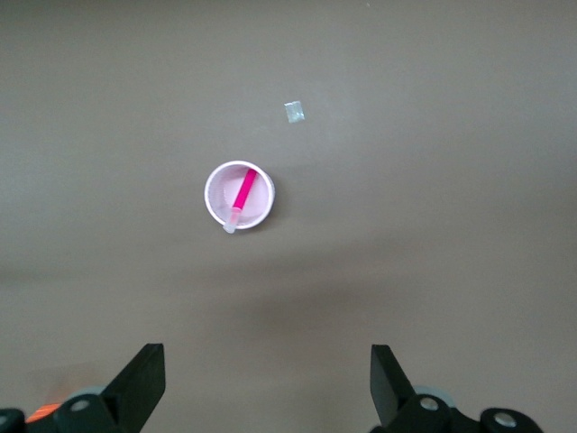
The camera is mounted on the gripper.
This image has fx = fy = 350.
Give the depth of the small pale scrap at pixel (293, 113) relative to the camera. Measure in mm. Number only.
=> 530
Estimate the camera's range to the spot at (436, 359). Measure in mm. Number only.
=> 582
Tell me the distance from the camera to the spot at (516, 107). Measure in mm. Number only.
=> 520
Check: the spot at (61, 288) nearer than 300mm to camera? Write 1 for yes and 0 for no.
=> 0
